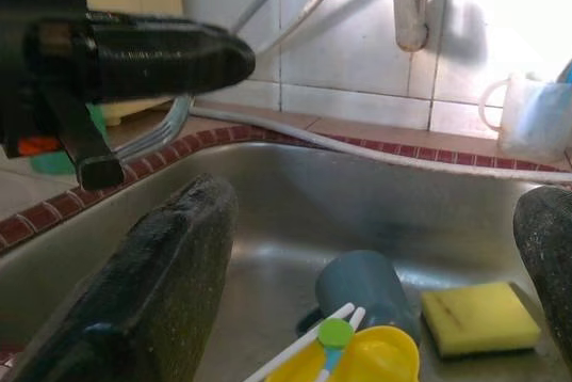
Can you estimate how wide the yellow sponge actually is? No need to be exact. 94 millimeters
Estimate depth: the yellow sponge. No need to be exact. 402 millimeters
